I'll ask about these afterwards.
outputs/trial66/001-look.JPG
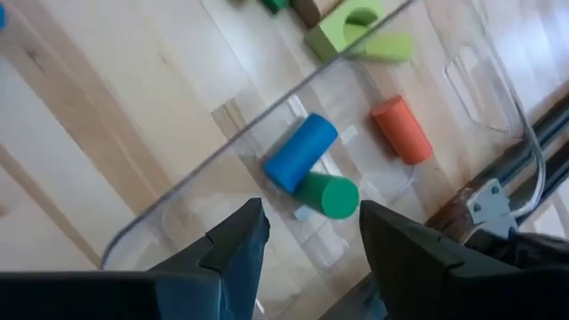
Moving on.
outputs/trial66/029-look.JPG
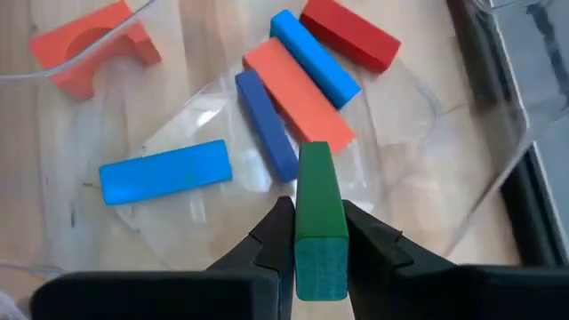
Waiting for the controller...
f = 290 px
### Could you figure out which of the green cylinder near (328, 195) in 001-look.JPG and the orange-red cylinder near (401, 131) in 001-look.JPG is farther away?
orange-red cylinder

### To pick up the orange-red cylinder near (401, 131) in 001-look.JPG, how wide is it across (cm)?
3.1

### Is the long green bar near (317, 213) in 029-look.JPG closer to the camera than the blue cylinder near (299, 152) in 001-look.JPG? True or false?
True

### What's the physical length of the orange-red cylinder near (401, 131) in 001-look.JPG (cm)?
6.6

